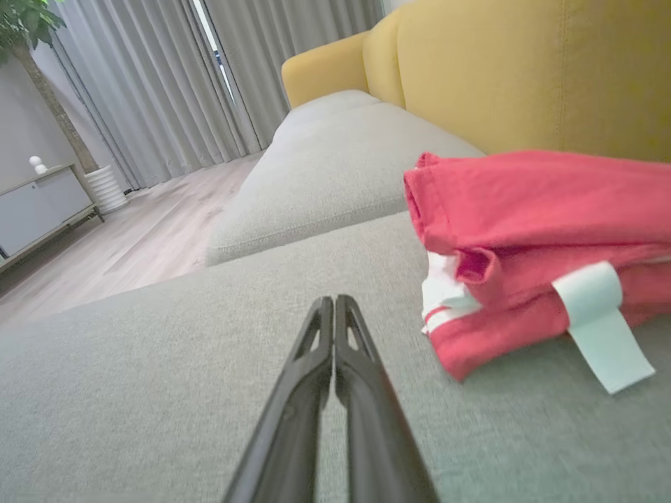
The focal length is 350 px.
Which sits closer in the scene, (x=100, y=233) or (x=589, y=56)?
(x=589, y=56)

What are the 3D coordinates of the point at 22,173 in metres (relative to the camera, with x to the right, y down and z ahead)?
(-2.315, -0.581, 2.490)

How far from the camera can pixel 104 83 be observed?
327.1 cm

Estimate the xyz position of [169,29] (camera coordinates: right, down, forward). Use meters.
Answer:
(-1.474, -1.968, 3.131)

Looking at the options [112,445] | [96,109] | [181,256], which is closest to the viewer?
[112,445]

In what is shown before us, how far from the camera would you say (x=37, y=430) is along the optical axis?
0.230 meters

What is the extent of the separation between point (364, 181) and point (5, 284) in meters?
2.557

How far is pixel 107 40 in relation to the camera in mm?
3136

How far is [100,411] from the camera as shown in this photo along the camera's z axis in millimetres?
230

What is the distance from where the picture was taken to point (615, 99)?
0.456m

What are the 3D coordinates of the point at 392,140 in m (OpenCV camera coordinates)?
(0.125, -0.244, 0.780)

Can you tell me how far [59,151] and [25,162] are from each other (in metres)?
0.374

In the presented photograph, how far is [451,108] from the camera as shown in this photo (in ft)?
2.810

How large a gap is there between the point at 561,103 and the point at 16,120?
351.0cm

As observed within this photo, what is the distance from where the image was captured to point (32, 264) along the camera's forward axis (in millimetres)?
2279

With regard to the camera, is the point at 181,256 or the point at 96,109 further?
the point at 96,109

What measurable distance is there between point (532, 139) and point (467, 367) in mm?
485

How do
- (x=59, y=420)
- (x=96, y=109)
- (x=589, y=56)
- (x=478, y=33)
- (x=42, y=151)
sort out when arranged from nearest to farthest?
(x=59, y=420)
(x=589, y=56)
(x=478, y=33)
(x=42, y=151)
(x=96, y=109)

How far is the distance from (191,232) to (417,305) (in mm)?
1820

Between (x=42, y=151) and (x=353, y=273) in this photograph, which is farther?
(x=42, y=151)

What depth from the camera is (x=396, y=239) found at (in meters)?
0.342

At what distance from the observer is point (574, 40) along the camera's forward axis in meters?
0.439

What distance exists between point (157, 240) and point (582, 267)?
2.068 m
